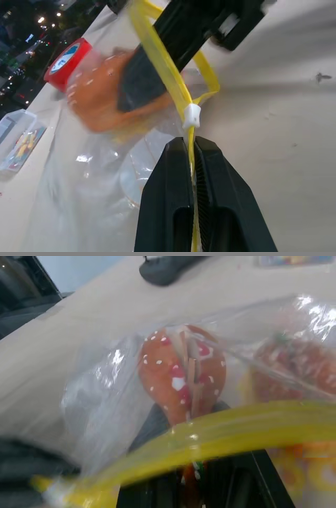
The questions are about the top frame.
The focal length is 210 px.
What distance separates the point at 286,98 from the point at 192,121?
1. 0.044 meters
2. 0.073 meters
2
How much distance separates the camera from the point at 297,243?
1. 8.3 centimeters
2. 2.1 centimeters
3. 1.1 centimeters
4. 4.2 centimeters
1
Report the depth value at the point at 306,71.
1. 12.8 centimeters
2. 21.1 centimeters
1
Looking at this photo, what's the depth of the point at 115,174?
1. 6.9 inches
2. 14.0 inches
1
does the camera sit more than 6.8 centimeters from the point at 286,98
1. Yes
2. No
1
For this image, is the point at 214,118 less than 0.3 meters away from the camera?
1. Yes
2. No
1
